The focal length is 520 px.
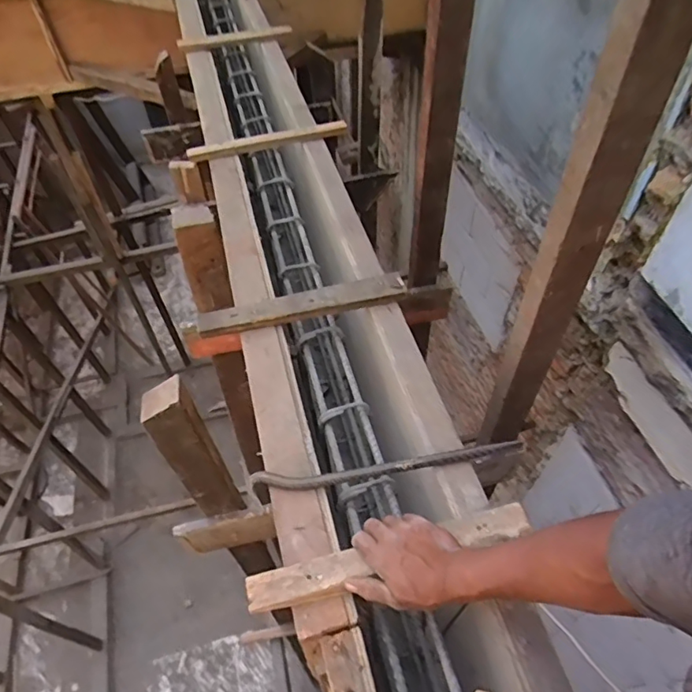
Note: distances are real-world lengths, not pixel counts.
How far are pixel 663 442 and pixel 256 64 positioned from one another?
1670mm

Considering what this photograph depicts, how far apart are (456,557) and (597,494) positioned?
1.64 meters

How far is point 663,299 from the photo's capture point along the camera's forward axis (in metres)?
1.34

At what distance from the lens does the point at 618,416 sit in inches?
68.93

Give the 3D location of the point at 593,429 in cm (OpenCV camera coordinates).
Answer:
(91.3, 31.0, 191.9)

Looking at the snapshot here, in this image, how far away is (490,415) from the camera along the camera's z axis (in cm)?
109.2

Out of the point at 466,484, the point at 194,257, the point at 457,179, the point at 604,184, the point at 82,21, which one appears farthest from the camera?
the point at 457,179

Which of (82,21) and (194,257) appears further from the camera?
(82,21)

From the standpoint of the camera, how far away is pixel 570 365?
1961mm

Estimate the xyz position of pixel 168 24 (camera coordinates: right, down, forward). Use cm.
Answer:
(-66.6, -120.3, 194.6)

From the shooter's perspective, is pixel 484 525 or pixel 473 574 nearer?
pixel 473 574

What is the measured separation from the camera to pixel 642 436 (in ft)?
5.38

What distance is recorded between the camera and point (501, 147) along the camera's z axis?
6.645 feet

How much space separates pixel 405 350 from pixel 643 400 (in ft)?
3.53

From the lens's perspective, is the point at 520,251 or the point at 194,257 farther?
the point at 520,251

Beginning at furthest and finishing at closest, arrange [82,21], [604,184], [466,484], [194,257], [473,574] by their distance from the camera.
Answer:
1. [82,21]
2. [194,257]
3. [466,484]
4. [604,184]
5. [473,574]

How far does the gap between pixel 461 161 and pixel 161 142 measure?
131.0 cm

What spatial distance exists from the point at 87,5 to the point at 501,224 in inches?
71.71

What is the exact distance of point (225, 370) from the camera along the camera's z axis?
61.92 inches

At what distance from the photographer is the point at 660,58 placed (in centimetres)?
51.9

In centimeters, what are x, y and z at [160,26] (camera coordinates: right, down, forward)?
(-70.5, -121.4, 197.3)

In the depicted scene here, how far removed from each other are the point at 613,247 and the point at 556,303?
0.89 meters

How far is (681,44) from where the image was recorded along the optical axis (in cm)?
50.4
